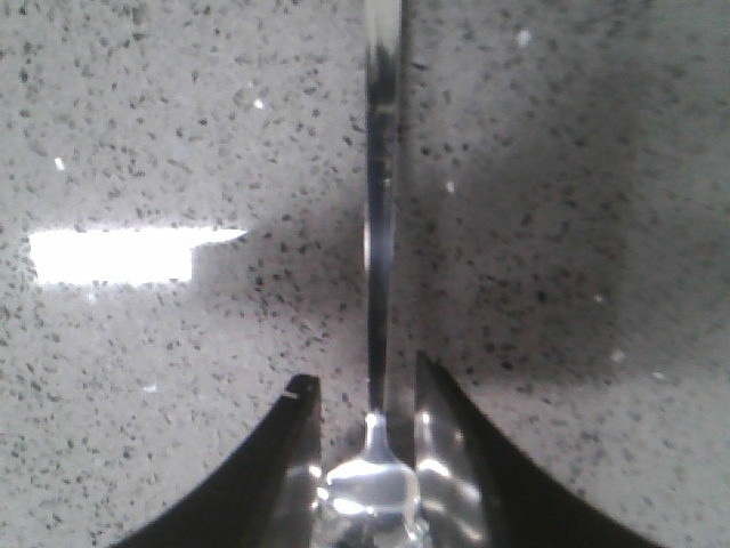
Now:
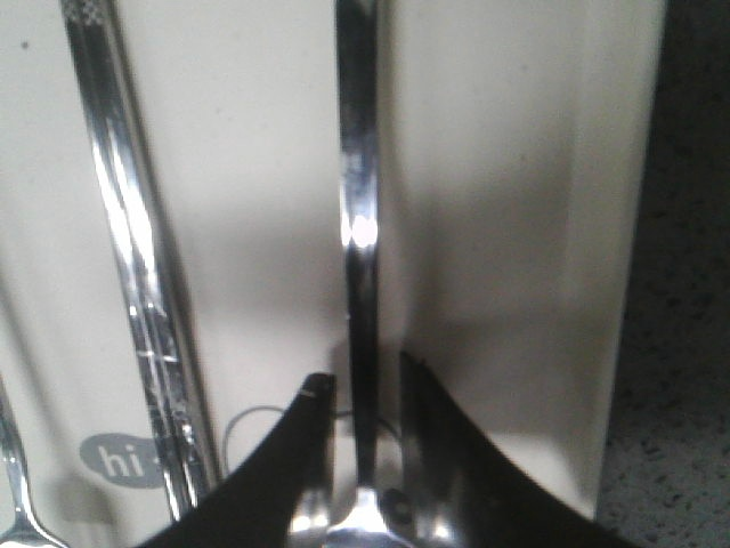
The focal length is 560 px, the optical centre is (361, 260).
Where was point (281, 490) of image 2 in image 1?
on the gripper
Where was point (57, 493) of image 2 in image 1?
out of view
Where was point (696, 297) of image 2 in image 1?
out of view
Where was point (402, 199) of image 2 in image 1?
moved
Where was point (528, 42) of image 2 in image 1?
out of view
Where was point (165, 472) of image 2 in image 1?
out of view
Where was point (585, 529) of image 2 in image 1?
on the gripper
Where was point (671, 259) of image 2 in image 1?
out of view
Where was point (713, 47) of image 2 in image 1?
out of view
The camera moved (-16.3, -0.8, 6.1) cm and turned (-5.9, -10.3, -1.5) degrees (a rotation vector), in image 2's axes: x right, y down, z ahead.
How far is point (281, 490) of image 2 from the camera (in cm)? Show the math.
In image 1: it moves with the camera, so can't triangulate
Depth by eye ~ 7.4 cm
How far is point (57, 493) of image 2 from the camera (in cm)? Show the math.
In image 1: out of view, so can't triangulate
Depth by eye ~ 16.0 cm
